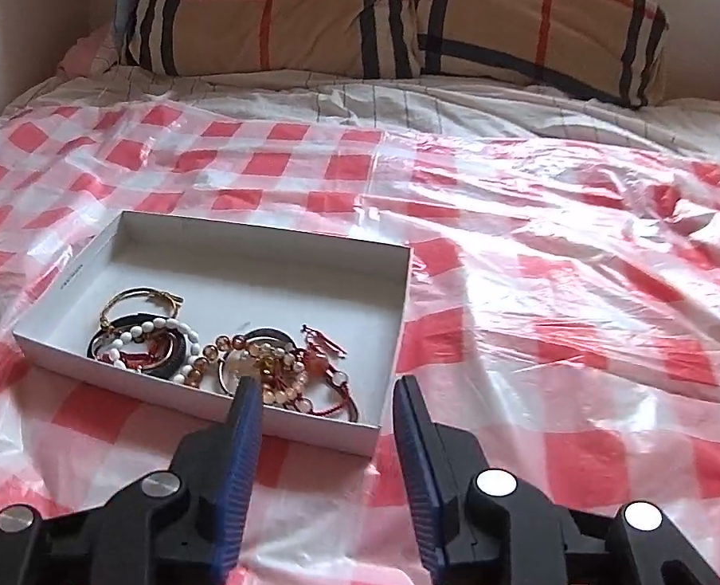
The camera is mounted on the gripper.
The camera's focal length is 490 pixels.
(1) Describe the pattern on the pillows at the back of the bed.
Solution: The pillows are tan with black and red stripes.
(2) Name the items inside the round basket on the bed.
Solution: It's a rectangular box, holding bracelets.
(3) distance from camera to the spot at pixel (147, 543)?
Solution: It's roughly 6.4 centimetres from the lens.
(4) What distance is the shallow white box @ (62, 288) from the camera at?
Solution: Its depth is about 37.5 centimetres.
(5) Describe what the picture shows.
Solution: A black two-fingered gripper is in front of a shallow open box of assorted bracelets, which sits on a checked plastic sheet spread over a bed with pillows behind.
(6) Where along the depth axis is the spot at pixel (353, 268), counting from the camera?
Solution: I'd say 43.4 centimetres.
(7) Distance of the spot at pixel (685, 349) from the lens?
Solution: 35.3 centimetres or so.
